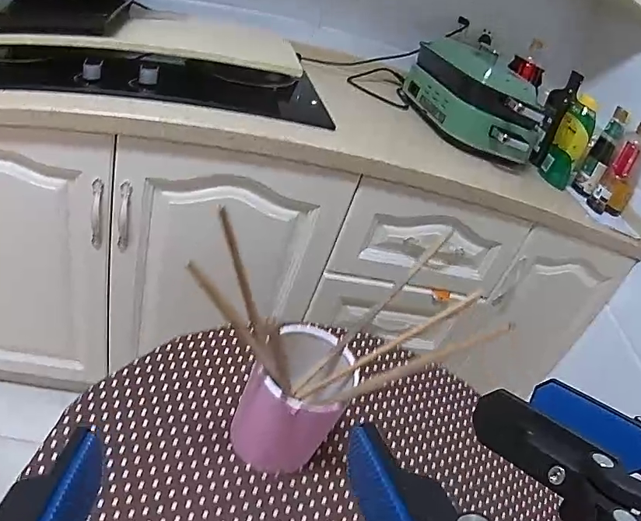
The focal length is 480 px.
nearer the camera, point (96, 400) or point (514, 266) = Point (96, 400)
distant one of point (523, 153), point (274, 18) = Point (274, 18)
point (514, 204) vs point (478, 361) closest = Point (514, 204)
